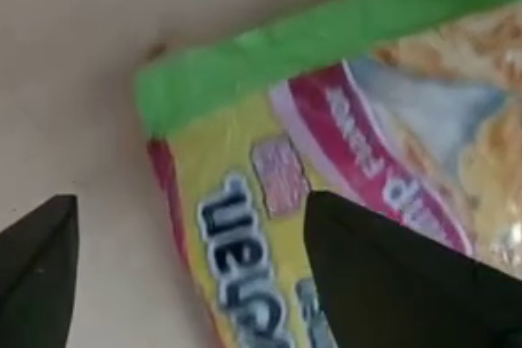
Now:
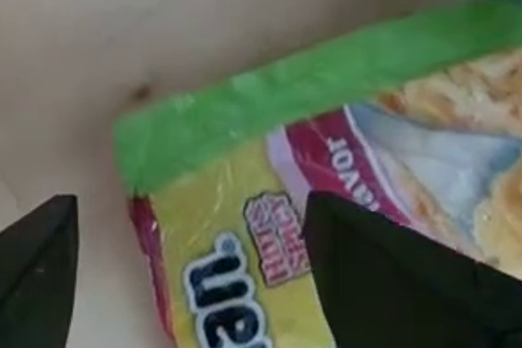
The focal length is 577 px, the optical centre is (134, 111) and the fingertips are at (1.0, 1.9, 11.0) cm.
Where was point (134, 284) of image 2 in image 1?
[150, 220]
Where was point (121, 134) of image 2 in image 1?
[139, 86]
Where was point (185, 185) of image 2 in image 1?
[197, 129]
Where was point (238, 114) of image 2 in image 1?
[244, 68]
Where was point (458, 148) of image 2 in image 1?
[445, 97]
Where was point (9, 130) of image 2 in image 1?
[40, 83]
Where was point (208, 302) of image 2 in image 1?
[218, 231]
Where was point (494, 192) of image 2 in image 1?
[478, 138]
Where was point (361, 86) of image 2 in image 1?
[356, 42]
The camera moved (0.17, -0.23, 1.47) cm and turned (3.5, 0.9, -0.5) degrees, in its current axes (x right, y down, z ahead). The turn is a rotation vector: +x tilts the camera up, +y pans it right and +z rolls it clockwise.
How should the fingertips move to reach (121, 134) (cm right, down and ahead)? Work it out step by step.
Match in image 1: (139, 86)
Lens distortion: small
Without the rotation = (139, 86) rotated by (-3.5, -0.9, 0.5) degrees = (130, 121)
Shift in y = 121 - 134 = -13 px
Pixels from centre = 121 - 111 = 10 px
Depth = (focal length * move down - pixels from centre * move ahead) / shift = (577 * (-0.23) - 10 * 1.47) / (-13) = (-132.71 - 14.7) / (-13) = -147.41 / (-13) = 11.3 cm
Right of the camera = (x - centre x) * depth / focal length = (121 - 134) * 11.3 / 577 = -0.3 cm
Down from the camera = (y - centre y) * depth / focal length = (134 - 111) * 11.3 / 577 = 0.5 cm
Offset = (right, down, depth) - fingertips = (-0.3, 0.5, 11.3) - (1.0, 1.9, 11.0) = (-1.3, -1.4, 0.3) cm
Between the fingers? maybe
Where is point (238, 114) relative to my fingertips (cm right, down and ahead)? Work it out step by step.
Match in image 1: (244, 68)
Lens distortion: small, but the parallax is too slight for a reliable depth
Depth by eye ~ 12.1 cm
Right of the camera = (x - centre x) * depth / focal length = (238 - 134) * 12.1 / 577 = 2.2 cm
Down from the camera = (y - centre y) * depth / focal length = (114 - 111) * 12.1 / 577 = 0.1 cm
Offset = (right, down, depth) - fingertips = (2.2, 0.1, 12.1) - (1.0, 1.9, 11.0) = (1.2, -1.8, 1.1) cm
Between the fingers? no
